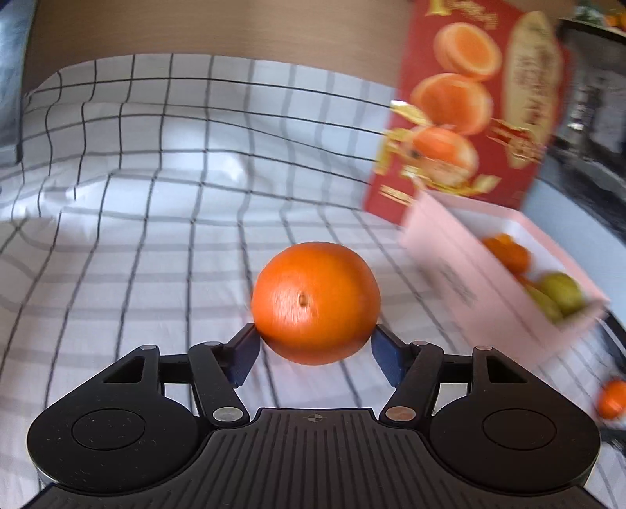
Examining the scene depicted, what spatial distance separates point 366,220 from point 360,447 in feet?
1.029

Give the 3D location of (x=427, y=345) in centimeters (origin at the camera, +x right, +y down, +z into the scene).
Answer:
(4.0, 3.1, 9.6)

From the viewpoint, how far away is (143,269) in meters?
0.204

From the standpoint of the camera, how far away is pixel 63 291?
161 mm

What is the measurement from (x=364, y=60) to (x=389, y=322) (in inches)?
11.89

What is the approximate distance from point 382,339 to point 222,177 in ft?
0.711

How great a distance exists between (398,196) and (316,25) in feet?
0.759

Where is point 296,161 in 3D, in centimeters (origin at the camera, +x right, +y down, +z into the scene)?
(-1.8, -10.5, 30.5)

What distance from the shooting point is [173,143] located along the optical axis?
0.244m

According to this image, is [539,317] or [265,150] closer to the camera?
[539,317]

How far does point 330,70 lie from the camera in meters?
0.296

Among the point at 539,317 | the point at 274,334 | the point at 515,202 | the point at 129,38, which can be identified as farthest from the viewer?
the point at 515,202

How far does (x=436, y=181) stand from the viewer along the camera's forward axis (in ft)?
1.015

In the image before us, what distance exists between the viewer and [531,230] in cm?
31.9

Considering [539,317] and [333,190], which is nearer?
[539,317]

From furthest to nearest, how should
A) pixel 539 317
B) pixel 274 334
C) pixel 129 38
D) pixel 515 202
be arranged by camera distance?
1. pixel 515 202
2. pixel 129 38
3. pixel 539 317
4. pixel 274 334

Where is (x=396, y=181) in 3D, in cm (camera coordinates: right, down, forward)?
(9.9, -9.1, 32.8)

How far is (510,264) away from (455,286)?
0.146 m

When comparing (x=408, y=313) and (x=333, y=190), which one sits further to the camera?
(x=333, y=190)

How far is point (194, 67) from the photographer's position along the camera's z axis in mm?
254

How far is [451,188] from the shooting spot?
1.013ft

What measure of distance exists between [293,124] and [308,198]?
0.097m

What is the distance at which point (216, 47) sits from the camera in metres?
0.248
